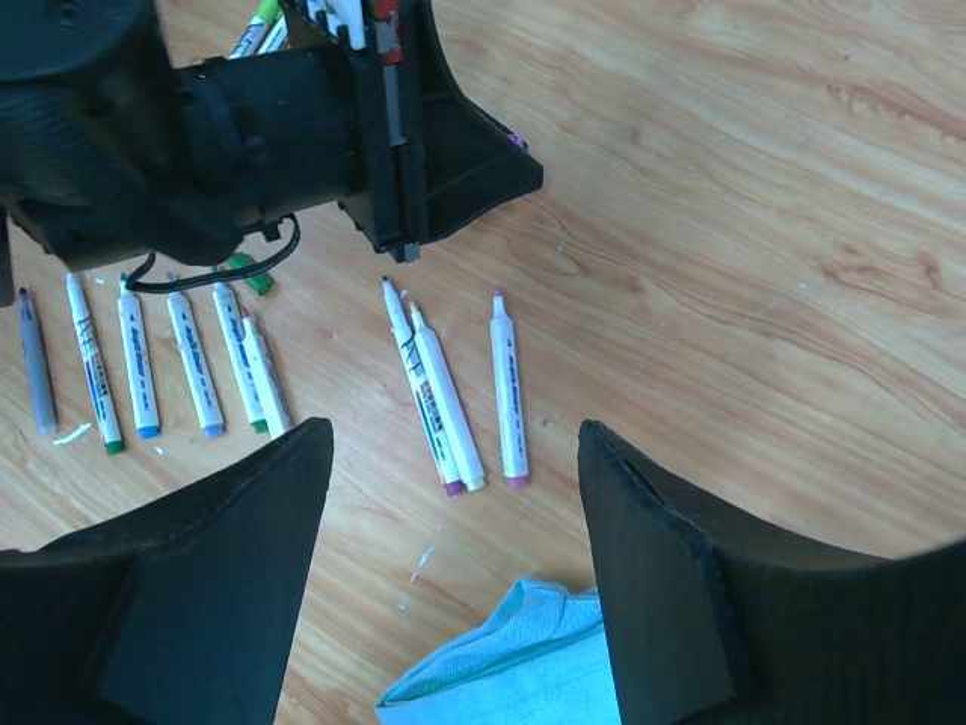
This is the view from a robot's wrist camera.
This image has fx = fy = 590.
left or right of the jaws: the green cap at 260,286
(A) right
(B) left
B

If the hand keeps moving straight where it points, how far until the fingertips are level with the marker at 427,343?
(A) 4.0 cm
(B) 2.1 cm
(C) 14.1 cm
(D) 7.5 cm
C

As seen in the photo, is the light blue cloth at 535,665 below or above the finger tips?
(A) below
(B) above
A

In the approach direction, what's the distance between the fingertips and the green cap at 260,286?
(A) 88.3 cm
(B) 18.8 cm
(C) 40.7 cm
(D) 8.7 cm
B

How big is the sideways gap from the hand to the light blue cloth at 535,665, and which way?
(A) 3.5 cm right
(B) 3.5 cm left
A

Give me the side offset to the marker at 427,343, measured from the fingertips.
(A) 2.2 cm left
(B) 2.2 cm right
A

